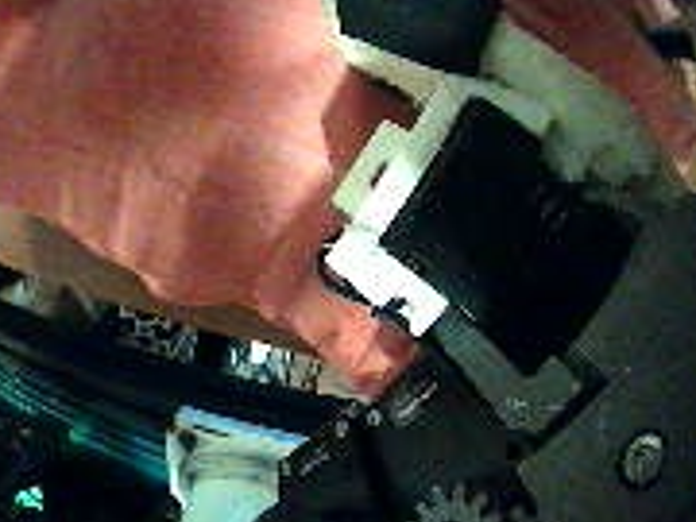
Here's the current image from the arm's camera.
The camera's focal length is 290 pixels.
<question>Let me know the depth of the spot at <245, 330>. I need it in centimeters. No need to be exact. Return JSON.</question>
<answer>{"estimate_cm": 9}</answer>
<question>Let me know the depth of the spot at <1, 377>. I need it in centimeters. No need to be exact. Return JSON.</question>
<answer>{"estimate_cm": 15}</answer>
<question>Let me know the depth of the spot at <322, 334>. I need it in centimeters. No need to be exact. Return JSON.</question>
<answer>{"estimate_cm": 7}</answer>
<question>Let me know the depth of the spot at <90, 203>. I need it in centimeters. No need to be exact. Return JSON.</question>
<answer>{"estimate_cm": 6}</answer>
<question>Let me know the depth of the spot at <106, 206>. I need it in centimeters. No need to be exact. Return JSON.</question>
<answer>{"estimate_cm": 6}</answer>
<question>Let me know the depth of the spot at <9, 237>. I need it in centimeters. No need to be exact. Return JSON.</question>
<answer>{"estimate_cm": 6}</answer>
